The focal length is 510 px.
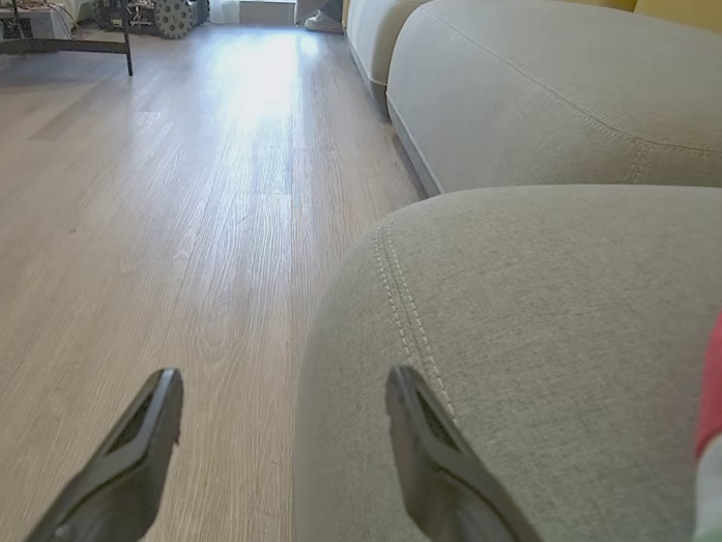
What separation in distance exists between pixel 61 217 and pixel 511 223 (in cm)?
92.7

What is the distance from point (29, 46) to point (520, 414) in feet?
7.322

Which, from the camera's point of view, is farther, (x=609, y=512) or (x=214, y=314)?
(x=214, y=314)

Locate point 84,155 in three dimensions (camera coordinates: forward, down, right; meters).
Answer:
(1.192, -0.287, -0.680)

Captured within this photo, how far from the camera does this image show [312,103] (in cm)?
171.0

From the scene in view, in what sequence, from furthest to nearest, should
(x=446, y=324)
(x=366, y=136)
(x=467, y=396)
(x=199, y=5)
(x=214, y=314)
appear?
(x=199, y=5) → (x=366, y=136) → (x=214, y=314) → (x=446, y=324) → (x=467, y=396)

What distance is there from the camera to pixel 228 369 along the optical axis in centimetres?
65.1

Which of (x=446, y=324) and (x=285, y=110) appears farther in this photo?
(x=285, y=110)

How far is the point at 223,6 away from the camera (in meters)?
2.925

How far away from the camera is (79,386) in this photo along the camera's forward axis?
59.1cm

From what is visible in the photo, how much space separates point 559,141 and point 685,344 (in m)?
0.423

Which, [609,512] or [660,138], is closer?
[609,512]

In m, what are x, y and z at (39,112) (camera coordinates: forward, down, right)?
(1.451, -0.487, -0.972)

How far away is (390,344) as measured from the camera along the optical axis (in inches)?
9.56

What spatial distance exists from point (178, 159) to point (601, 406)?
121.7cm

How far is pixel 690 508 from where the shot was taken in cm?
15.1

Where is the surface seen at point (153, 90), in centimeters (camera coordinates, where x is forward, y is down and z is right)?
(170.9, -62.2, -71.0)

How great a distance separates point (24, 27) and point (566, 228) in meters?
2.498

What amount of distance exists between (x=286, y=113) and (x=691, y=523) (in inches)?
62.28

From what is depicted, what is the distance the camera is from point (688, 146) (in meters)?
0.503

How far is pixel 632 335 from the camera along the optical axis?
0.212 metres

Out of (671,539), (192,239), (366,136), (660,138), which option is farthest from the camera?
(366,136)

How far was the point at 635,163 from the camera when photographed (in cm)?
51.5
